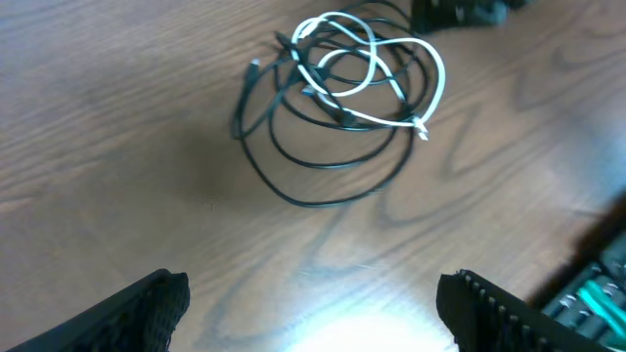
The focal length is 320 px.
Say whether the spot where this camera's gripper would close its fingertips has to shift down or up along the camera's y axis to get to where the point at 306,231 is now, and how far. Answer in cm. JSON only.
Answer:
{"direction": "down", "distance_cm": 2.4}

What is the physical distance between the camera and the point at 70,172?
32.8 cm

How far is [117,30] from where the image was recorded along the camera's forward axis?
0.377 m

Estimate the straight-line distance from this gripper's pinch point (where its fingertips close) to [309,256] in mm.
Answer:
237

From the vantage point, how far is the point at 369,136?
0.368m

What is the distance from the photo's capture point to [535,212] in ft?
1.186

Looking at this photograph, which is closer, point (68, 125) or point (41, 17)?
point (68, 125)

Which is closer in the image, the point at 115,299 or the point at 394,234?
the point at 115,299

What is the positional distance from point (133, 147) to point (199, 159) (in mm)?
72

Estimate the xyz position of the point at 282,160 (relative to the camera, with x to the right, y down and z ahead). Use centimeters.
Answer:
(-3.6, -1.7, 35.1)

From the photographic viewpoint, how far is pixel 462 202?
14.04 inches

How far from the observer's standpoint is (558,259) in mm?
349

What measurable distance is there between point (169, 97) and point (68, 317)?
0.788ft

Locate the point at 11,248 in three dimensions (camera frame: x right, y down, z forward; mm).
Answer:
(-293, 70, 304)

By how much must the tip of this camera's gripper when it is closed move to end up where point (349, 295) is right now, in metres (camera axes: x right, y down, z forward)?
(0.036, 0.087, 0.225)

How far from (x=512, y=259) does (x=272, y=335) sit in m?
0.267

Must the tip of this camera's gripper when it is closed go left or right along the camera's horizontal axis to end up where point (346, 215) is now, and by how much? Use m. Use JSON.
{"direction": "right", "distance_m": 0.035}

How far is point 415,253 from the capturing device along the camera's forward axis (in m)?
0.337

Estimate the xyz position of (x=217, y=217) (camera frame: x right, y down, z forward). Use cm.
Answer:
(-10.1, 4.2, 32.9)

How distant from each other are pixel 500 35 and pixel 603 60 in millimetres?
148

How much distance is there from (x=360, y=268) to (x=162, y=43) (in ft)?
1.135

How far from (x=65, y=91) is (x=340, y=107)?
31.0cm

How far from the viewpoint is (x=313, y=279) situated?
0.321 metres

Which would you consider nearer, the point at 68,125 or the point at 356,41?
the point at 68,125

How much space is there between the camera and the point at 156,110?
35.4 cm

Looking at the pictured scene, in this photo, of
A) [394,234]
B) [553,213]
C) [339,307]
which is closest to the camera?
[339,307]

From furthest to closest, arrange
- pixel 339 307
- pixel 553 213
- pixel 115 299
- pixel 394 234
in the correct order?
pixel 553 213 → pixel 394 234 → pixel 339 307 → pixel 115 299
